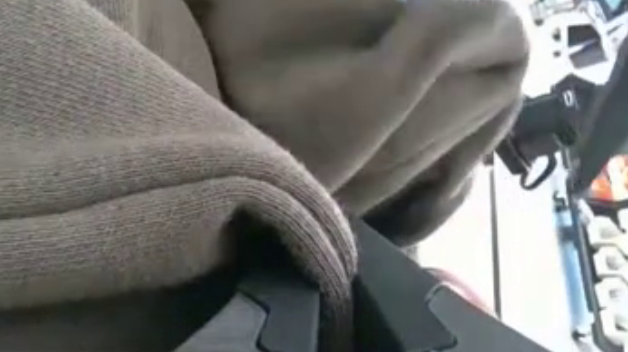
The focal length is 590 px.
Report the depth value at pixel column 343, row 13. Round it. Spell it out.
fourteen centimetres
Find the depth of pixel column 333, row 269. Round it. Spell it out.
eight centimetres
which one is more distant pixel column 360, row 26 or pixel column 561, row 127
pixel column 561, row 127
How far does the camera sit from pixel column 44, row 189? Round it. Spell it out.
eight centimetres
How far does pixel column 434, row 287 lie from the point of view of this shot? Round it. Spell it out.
eight centimetres
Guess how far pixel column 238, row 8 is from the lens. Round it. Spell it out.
fourteen centimetres
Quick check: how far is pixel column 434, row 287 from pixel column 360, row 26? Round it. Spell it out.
eight centimetres
